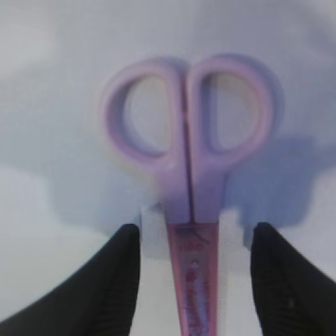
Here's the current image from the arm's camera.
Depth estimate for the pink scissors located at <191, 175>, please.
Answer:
11.2cm
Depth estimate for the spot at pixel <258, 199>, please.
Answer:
11.9cm
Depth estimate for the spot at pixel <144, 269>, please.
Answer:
13.4cm
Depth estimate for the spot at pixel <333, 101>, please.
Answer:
10.3cm
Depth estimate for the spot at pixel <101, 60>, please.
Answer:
10.3cm
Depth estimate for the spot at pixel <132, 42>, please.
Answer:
10.1cm
